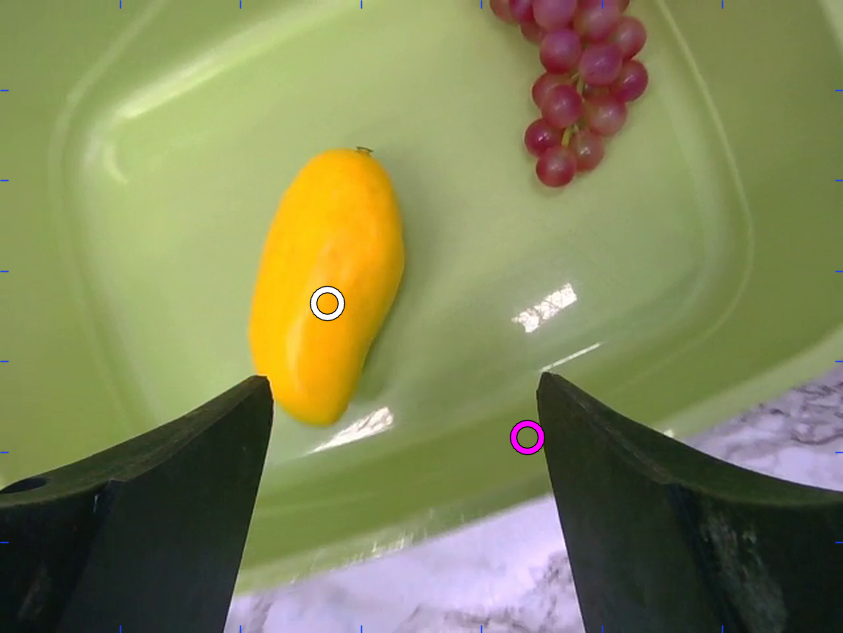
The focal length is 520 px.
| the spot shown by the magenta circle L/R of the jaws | right |
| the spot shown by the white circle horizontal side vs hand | left |
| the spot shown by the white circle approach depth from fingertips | 6.0 cm |
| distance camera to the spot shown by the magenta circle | 21.4 cm |
